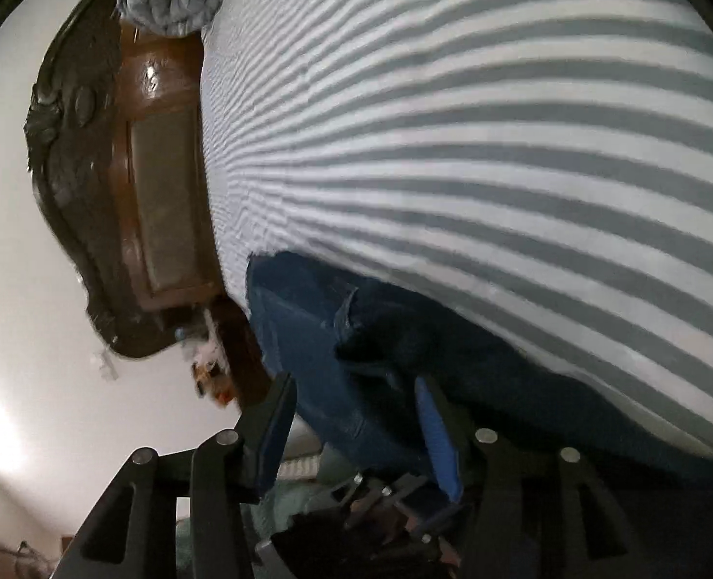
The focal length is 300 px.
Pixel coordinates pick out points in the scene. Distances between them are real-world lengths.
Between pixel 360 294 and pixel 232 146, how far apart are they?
42.5cm

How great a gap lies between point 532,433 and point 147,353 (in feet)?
4.901

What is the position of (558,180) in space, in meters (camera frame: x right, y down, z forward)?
(0.058, -0.032, 0.068)

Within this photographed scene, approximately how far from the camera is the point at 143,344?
110.8 centimetres

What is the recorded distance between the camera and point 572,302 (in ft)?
0.243

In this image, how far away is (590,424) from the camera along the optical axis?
7.0cm

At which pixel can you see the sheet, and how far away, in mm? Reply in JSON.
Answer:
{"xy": [500, 167], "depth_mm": 84}

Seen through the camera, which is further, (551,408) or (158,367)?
(158,367)

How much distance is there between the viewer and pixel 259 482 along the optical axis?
61 mm

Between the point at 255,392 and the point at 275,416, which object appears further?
the point at 255,392

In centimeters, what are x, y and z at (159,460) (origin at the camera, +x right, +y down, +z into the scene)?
(-5.7, 4.9, 6.2)

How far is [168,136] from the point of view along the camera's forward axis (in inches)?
33.52

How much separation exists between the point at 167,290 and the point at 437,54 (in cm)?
123.3

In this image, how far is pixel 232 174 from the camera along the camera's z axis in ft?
1.522

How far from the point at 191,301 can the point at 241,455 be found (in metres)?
1.187

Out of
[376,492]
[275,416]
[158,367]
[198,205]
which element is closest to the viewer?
[275,416]

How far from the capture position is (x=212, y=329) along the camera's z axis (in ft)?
3.496

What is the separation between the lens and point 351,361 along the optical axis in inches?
5.85

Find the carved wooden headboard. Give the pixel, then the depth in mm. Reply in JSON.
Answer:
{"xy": [160, 192], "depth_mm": 909}

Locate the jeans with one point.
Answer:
[316,342]
